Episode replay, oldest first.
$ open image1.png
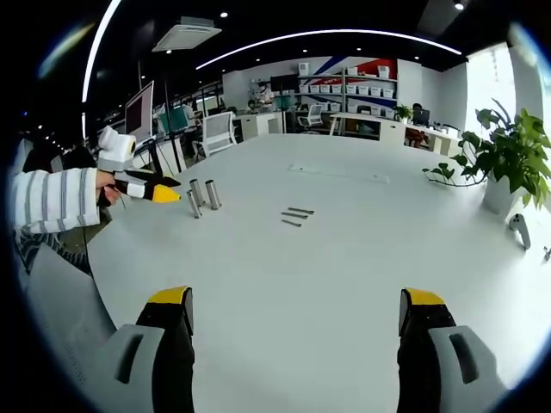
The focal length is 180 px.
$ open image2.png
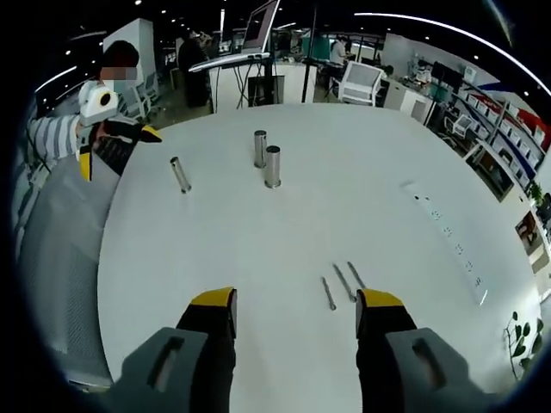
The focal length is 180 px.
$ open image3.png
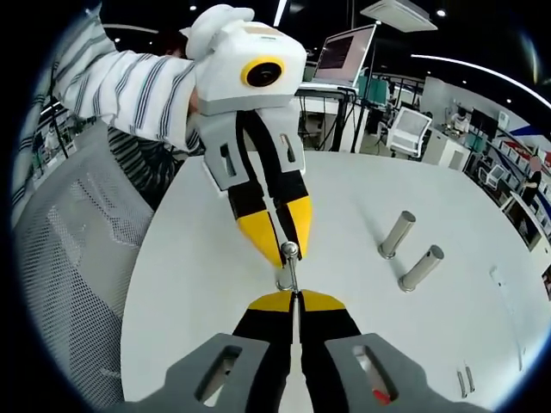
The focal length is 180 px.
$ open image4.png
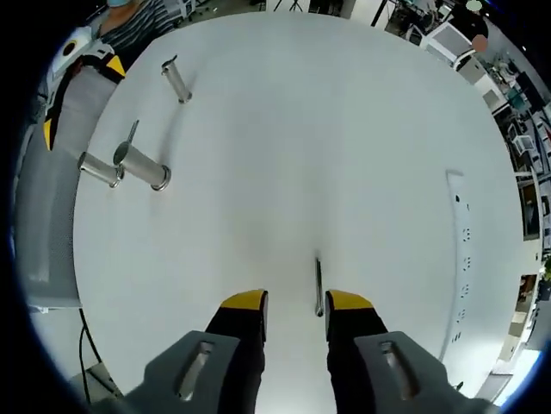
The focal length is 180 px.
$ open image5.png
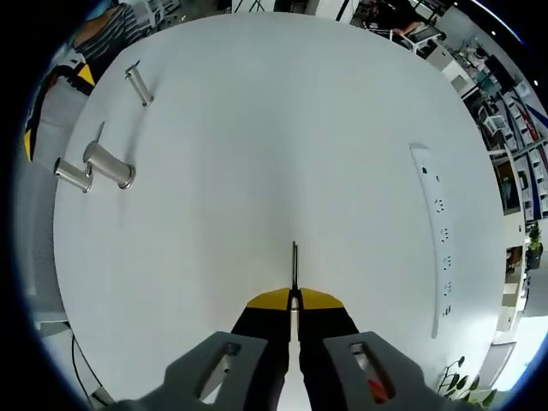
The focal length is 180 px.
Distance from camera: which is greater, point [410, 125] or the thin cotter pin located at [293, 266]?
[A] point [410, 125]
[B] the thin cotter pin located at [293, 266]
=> [A] point [410, 125]
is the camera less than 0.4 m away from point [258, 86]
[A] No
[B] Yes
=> [B] Yes
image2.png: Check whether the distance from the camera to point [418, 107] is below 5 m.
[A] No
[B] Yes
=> [B] Yes
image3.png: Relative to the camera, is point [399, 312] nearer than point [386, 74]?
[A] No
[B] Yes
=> [B] Yes
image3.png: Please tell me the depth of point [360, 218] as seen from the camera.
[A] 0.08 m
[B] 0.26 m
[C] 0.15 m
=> [B] 0.26 m
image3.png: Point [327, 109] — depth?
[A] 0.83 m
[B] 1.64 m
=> [B] 1.64 m
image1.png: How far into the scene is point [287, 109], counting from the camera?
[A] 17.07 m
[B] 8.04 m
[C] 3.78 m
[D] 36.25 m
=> [C] 3.78 m
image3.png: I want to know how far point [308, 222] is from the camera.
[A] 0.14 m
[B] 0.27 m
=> [A] 0.14 m
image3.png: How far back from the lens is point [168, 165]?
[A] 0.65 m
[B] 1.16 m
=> [A] 0.65 m
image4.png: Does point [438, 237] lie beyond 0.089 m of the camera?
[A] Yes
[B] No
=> [A] Yes
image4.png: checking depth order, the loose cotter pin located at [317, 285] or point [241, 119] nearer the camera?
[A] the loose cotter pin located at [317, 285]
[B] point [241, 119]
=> [A] the loose cotter pin located at [317, 285]
